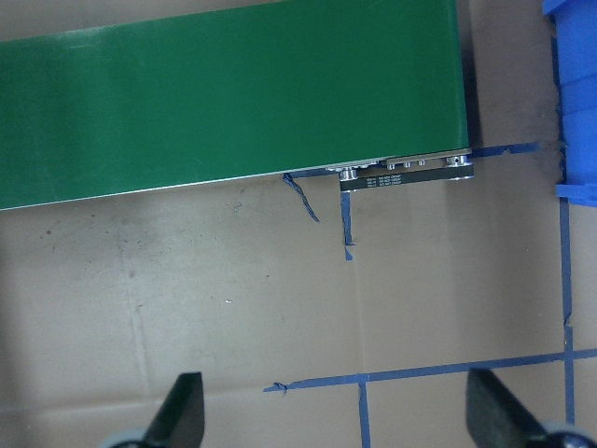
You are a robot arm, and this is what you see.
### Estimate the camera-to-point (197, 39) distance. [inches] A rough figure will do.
15 inches or so.

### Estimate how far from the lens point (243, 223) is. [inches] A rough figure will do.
19 inches.

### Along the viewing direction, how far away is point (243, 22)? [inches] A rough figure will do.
I'd say 15 inches.

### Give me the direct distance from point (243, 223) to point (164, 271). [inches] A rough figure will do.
About 4 inches, straight-line.

